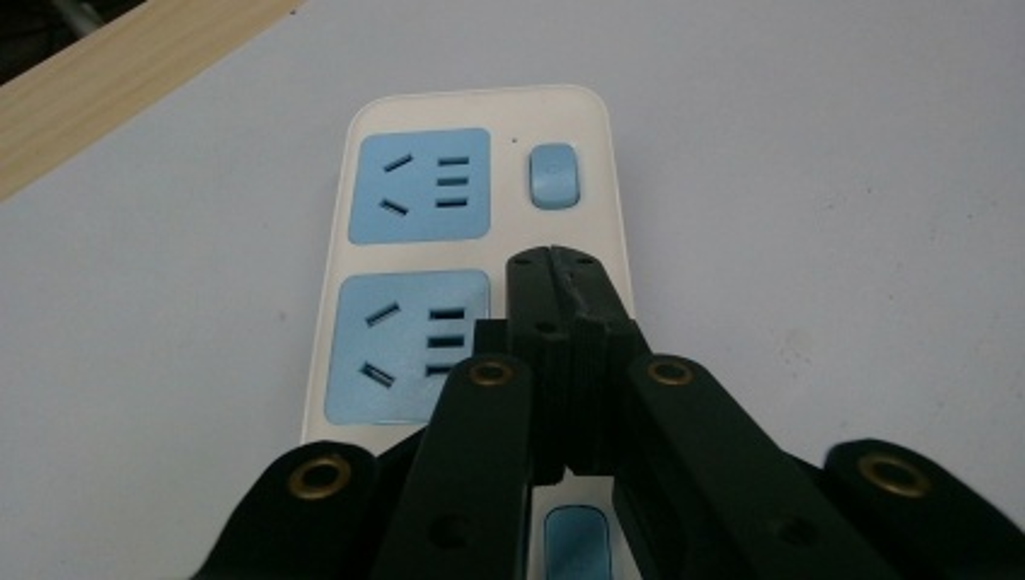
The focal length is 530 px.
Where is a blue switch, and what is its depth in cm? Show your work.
Position in the image: (552, 155)
Endpoints: (530, 176), (576, 176)
Span in pixels = 576 − 530 = 46 px
Real span ≈ 1.1 cm
Distance = focal length × real span / span in pixels = 530 × 1.1 / 46 = 12.7 cm
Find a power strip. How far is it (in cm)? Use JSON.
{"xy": [479, 180], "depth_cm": 13.0}
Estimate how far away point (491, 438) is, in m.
0.061
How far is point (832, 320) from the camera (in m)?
0.137
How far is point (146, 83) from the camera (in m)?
0.227
